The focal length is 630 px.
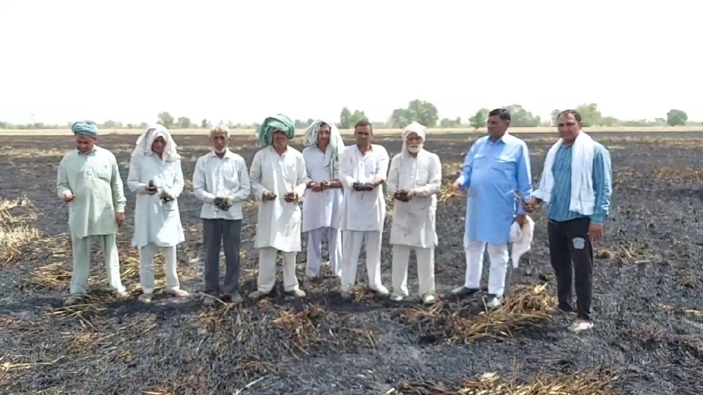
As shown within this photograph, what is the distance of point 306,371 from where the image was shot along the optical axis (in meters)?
4.88

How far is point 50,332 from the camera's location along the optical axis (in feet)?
18.7

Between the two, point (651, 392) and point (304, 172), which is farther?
point (304, 172)

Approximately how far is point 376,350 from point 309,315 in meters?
0.81

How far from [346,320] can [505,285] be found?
2219 millimetres

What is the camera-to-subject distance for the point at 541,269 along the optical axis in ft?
25.3

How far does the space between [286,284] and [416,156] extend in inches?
74.0

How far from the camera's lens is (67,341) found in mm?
5465

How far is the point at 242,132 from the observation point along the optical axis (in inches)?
2589

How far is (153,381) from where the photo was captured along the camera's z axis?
15.4 feet

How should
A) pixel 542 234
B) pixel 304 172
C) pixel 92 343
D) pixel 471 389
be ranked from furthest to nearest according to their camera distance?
pixel 542 234 > pixel 304 172 > pixel 92 343 > pixel 471 389

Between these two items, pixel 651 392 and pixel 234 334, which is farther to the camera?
pixel 234 334

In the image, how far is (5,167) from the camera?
68.6ft

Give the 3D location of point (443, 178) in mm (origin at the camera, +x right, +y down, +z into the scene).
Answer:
(2520, -512, 17266)

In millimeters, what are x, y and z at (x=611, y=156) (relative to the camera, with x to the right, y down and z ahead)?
(10458, -1647, 25391)

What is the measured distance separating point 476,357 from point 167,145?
3.55m

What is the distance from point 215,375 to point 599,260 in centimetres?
549

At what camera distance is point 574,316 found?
19.3ft

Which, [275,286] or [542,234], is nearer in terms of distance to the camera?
[275,286]

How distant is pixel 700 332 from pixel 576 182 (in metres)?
1.80

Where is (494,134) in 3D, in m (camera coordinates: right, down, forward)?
(1.37, -0.61, 6.06)

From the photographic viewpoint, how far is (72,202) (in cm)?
625

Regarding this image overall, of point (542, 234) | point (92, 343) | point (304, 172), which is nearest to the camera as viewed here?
point (92, 343)
